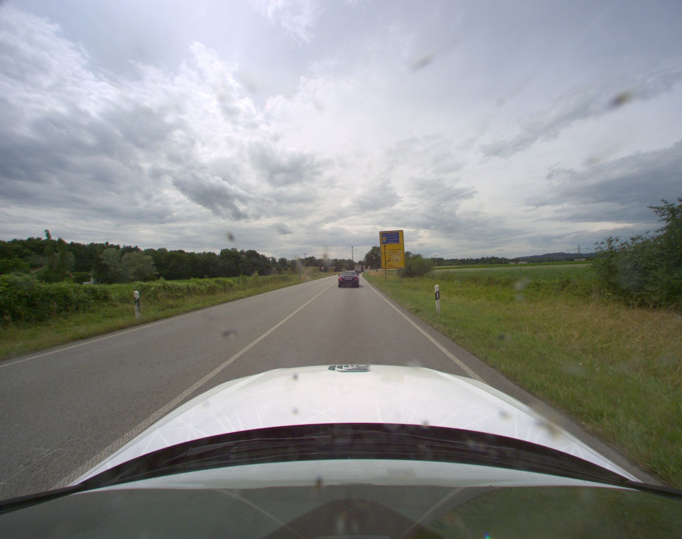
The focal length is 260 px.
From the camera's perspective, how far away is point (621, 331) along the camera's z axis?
20.4 ft

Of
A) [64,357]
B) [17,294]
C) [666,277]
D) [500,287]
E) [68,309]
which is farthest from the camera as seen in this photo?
[500,287]

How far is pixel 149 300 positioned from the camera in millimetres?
13640

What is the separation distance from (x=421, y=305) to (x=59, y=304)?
13509mm

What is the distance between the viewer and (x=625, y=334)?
5.63m

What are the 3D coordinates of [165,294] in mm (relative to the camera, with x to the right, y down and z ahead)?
(-10641, 1538, 15073)

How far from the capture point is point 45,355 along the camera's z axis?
4.93 m

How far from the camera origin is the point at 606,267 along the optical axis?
30.2 ft

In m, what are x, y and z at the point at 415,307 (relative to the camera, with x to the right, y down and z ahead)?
(2.37, 1.35, 8.72)

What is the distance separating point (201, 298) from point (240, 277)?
474 inches

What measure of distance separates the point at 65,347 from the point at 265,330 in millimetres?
4066

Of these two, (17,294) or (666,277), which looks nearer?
(666,277)

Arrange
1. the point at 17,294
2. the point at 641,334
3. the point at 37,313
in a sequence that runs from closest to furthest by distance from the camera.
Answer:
the point at 641,334, the point at 17,294, the point at 37,313

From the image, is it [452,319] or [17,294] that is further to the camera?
[17,294]

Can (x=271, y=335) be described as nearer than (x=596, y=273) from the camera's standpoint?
Yes

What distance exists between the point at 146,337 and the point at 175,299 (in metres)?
10.7

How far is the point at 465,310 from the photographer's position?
30.8 ft

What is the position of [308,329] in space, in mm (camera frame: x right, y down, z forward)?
(-990, 1629, 6838)

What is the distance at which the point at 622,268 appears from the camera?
871cm

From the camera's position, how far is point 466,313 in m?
9.04

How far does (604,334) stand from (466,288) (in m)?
12.0

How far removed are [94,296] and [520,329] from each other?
16497 millimetres

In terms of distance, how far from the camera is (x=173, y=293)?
15560mm
